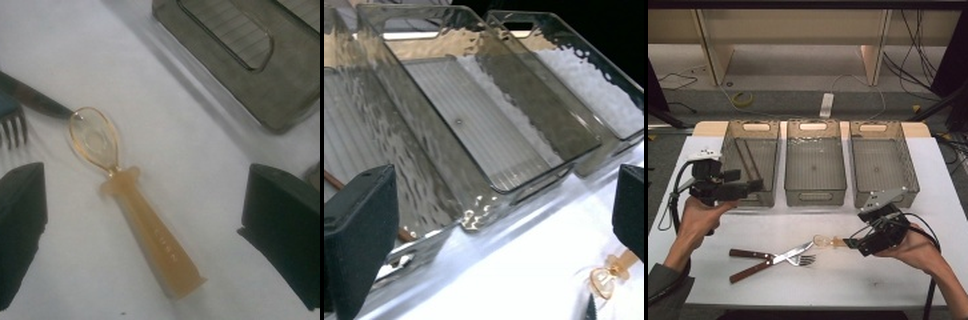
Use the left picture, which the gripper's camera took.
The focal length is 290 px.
i need the depth for the spot at (109, 157)
A rough figure will do. Write numbers in words.
=> one hundred ninety-four millimetres
Please verify whether the lens is less than 300 millimetres from the translucent amber plastic spoon seen at (135, 205). (Y/N)
=> Y
Find the distance between the spot at (176, 151) and the camera. A rough figure will do. Write numbers in words.
=> two hundred millimetres
Based on this photo, what's the distance between the spot at (109, 157) and the spot at (176, 151)? A rough figure will do. Write numbers in words.
=> forty-five millimetres
Does the spot at (143, 183) or the spot at (88, 66) sit farther from the camera?
=> the spot at (88, 66)
What is the direct line distance between the spot at (195, 71) and the translucent amber plastic spoon seen at (135, 205)? A rough figure will do. Write numbers in words.
=> one hundred seventeen millimetres
Find the depth of the spot at (195, 71). A rough figure will do. Write numbers in words.
=> two hundred twenty-nine millimetres
